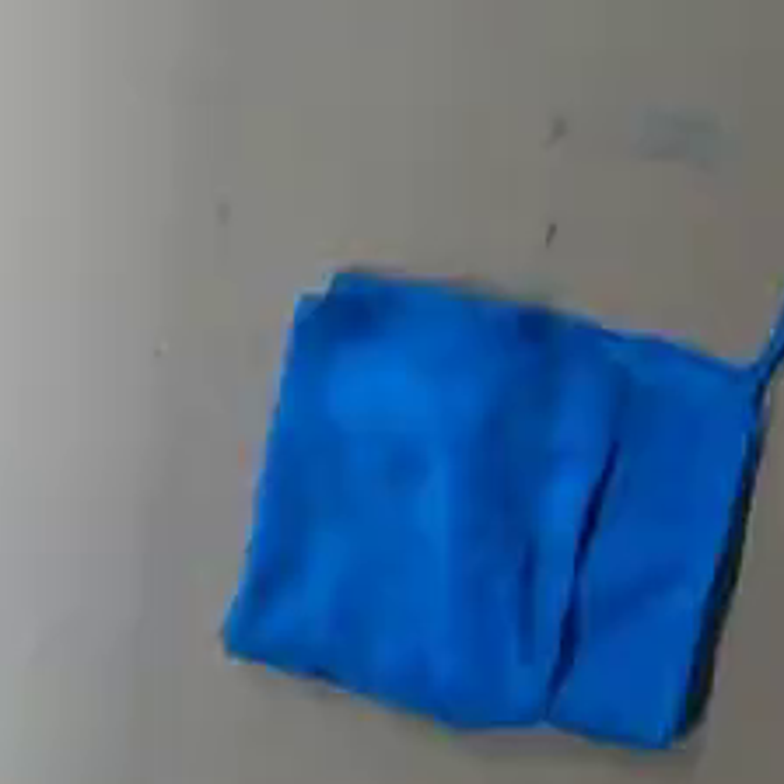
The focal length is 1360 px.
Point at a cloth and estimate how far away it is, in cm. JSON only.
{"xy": [502, 491], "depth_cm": 48.1}
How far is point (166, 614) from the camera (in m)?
0.505
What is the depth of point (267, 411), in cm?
49.3
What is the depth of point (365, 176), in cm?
48.2
